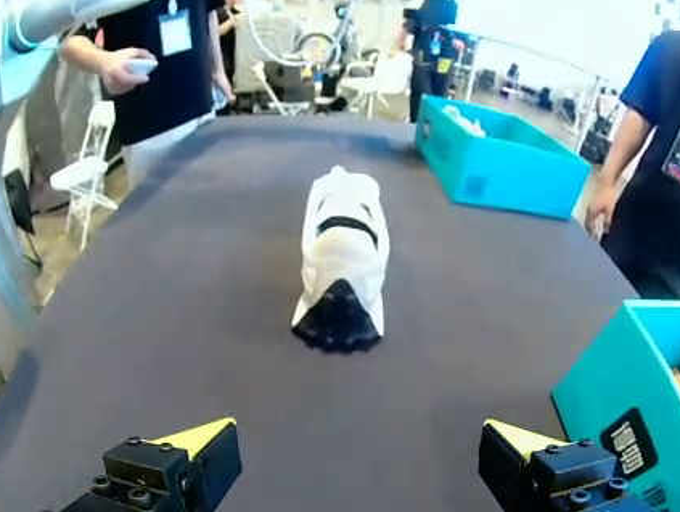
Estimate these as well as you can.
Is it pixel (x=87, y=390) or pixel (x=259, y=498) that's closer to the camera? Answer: Pixel (x=259, y=498)
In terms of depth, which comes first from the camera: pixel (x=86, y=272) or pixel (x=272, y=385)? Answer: Pixel (x=272, y=385)
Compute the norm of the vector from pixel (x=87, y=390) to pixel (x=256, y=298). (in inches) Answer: 8.8 inches
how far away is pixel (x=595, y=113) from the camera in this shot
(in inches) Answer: 170.4 inches
